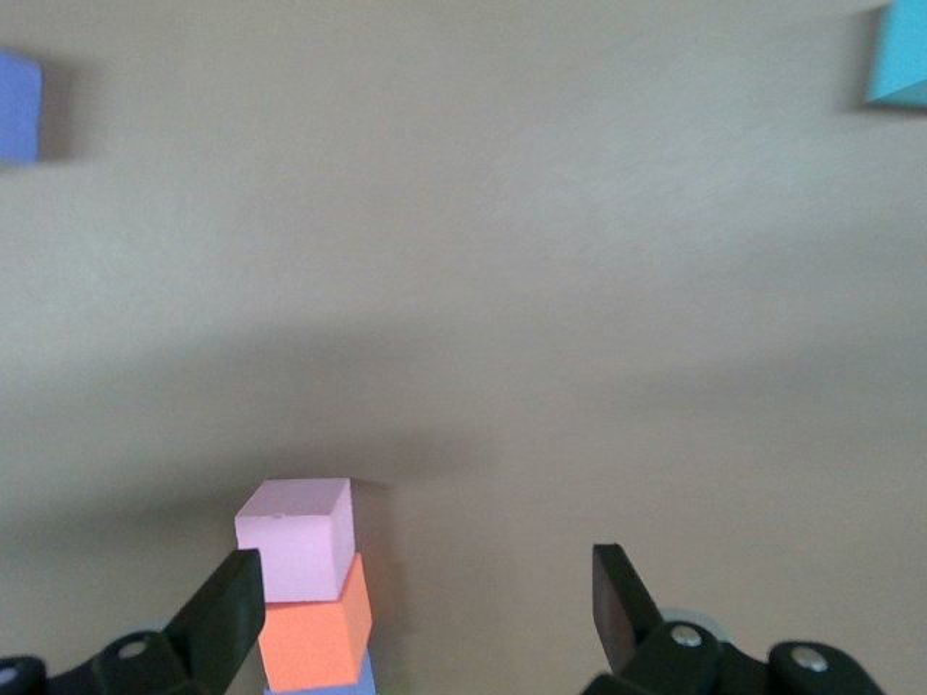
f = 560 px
In the pointing direction, the distance still to close between the jaws and the purple block @ (297, 521) is 7 inches.
From the current fingertip position, the orange block @ (313, 643) is reached by moving 3 inches to the left, 5 inches down and 6 inches forward.
For a straight-on approach to the light blue block @ (23, 102), shift the end effector 10 inches to the left and 8 inches up.
To reach the purple block @ (297, 521), the hand has to go left.
